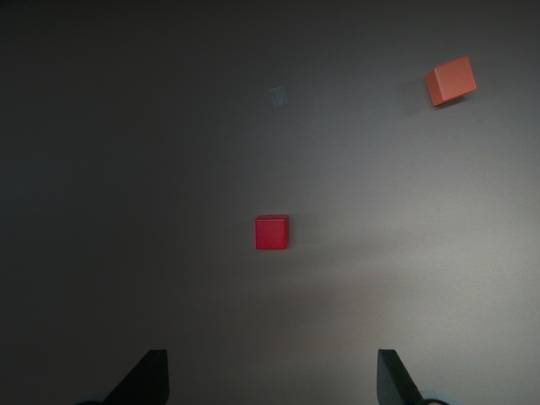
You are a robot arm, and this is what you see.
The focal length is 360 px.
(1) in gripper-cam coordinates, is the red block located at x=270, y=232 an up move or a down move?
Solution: up
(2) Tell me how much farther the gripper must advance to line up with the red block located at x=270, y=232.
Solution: 38.4 centimeters
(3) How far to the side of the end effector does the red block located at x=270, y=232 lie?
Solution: 2.9 centimeters left
